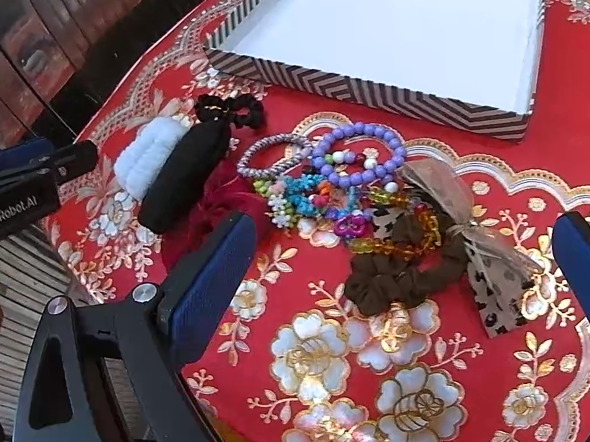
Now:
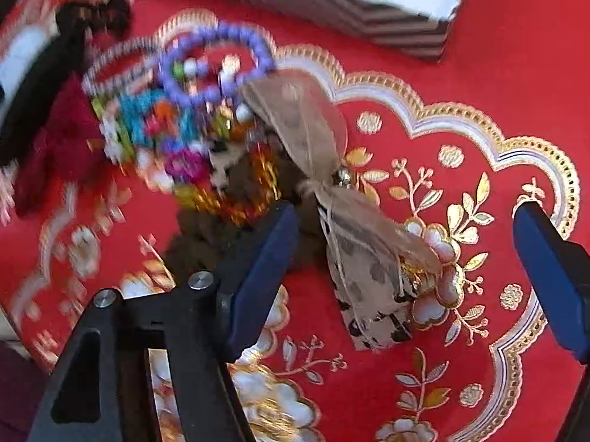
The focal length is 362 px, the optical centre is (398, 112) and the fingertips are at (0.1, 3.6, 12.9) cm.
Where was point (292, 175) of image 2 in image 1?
[444, 223]
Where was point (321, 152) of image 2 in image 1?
[462, 207]
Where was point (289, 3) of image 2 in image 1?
[412, 106]
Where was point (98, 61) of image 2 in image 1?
[248, 151]
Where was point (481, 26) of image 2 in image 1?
[544, 112]
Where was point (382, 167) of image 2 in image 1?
[493, 216]
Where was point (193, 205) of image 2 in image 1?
[369, 251]
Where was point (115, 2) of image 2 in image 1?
[244, 100]
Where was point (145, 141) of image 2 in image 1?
[313, 211]
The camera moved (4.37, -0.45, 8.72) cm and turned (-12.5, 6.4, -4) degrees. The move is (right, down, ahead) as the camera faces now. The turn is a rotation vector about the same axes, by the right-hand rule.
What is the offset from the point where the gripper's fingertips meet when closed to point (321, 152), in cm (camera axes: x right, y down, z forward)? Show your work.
Same point in image 1: (462, 207)
Lens distortion: small
Without the rotation = (462, 207) rotated by (12.5, -6.4, 4) degrees = (416, 128)
Parallax in x = 416 - 321 = 95 px
Pixels from centre = 416 - 398 = 18 px
Depth = (focal length × move right - pixels from centre × move ahead) / parallax = (362 × 4.37 - 18 × 8.72) / 95 = (1581.94 - 156.96) / 95 = 1424.98 / 95 = 15.0 cm
Right of the camera = (x - centre x) × depth / focal length = (321 - 398) × 15.0 / 362 = -3.2 cm
Down from the camera = (y - centre y) × depth / focal length = (152 - 112) × 15.0 / 362 = 1.7 cm
Offset = (right, down, depth) - fingertips = (-3.2, 1.7, 15.0) - (0.1, 3.6, 12.9) = (-3.3, -1.9, 2.1) cm
Between the fingers? no
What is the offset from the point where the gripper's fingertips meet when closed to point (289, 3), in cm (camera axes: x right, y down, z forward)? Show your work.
Same point in image 1: (412, 106)
Lens distortion: too large to triangulate
Estimated depth ≈ 19.4 cm
Right of the camera ≈ -6.2 cm
Down from the camera ≈ -6.3 cm
Offset = (right, down, depth) - fingertips = (-6.2, -6.3, 19.4) - (0.1, 3.6, 12.9) = (-6.3, -9.9, 6.5) cm
Between the fingers? no
